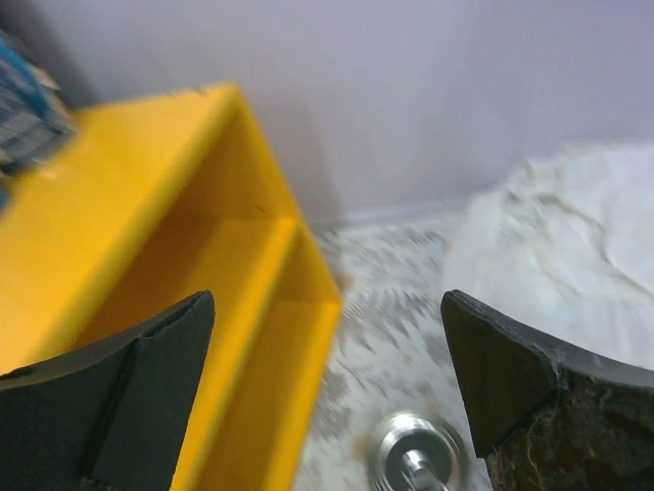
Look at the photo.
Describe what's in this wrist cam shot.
Two dark gripper fingers are in the foreground, with a yellow shelf-like unit on the left, a round metallic object at the bottom, a crumpled white covering on the right and a plain pale wall behind.
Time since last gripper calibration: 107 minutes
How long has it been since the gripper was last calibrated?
It's been 107 minutes since the last gripper calibration.
What's the camera depth reading for the point at (508, 262)?
52.3cm
camera to the point at (437, 355) distance pls
49.2cm
Would you say the cabinet located at (153, 256) is behind the spot located at (414, 455), depth-wise, from the camera's view? Answer yes or no.
yes
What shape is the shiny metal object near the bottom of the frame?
It's round, with a raised piece near its middle.
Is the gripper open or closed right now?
Open, fingers apart.
